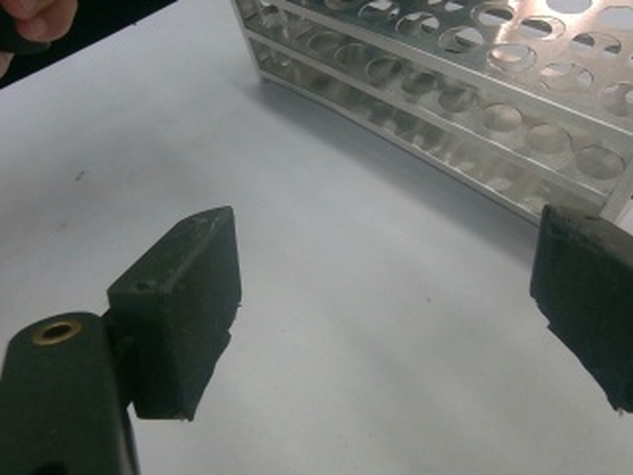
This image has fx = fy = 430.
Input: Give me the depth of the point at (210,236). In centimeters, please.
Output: around 8.9 cm
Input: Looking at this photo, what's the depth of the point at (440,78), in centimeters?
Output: around 20.2 cm
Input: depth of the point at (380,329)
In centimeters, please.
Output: around 18.8 cm
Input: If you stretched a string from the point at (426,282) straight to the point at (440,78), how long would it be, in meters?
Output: around 0.098 m
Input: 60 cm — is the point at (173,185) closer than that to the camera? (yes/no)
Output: yes
